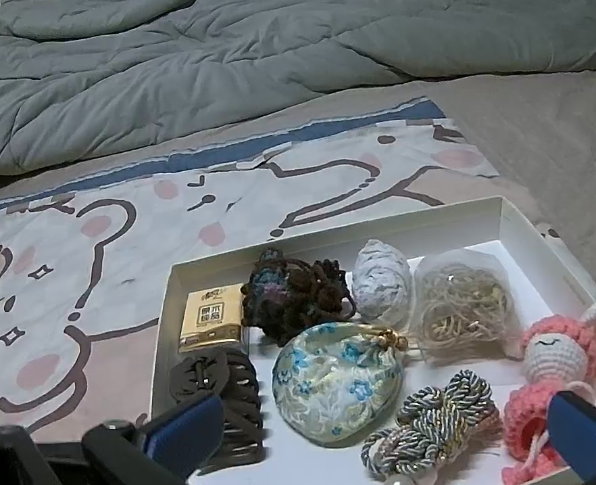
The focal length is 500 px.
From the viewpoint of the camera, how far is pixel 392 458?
26.5 cm

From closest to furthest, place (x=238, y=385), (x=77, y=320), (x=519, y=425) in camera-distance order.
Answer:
(x=519, y=425), (x=238, y=385), (x=77, y=320)

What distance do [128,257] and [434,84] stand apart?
0.603m

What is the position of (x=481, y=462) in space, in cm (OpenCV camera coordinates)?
(11.2, 13.9, 28.0)

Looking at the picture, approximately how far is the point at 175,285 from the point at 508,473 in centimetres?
30.6

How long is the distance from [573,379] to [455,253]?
0.648ft

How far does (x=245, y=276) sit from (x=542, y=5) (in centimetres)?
84.3

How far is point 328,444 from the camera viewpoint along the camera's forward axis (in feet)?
1.042

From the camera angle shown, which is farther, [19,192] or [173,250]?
[19,192]

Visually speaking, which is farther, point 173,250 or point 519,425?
point 173,250

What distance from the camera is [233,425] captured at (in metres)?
0.319

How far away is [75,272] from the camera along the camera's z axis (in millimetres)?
534

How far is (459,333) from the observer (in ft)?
1.108

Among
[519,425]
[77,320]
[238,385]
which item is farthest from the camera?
[77,320]

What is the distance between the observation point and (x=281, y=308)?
38.1cm

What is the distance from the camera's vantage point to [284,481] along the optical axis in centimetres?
30.1

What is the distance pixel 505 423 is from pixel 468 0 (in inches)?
35.59

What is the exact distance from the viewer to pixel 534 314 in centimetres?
37.3

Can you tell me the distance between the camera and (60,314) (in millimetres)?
482

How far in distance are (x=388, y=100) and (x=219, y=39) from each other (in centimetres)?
36.4

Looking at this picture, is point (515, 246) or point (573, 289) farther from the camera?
point (515, 246)

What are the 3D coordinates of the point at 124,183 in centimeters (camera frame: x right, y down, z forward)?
(-23.7, -8.0, 65.3)

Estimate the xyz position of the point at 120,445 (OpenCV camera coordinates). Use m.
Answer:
(-0.033, 0.035, 0.081)
